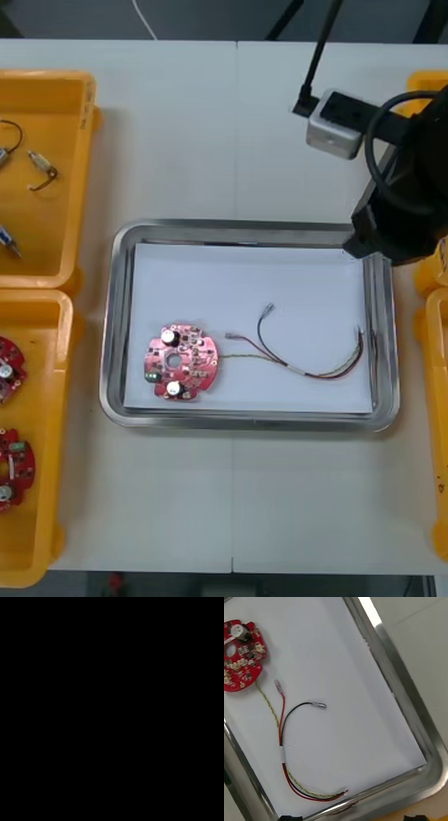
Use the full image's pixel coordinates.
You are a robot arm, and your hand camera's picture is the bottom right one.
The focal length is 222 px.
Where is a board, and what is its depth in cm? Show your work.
Position in the image: (240, 662)
Edge pixels: (245, 624), (245, 687)
Size in the image = 687 − 624 = 63 px
Physical size ≈ 8.1 cm
Depth = focal length × physical size / size in the image = 222 × 8.1 / 63 = 28.5 cm
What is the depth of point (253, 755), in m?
0.297
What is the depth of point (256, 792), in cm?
29.1
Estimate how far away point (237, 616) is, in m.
0.279
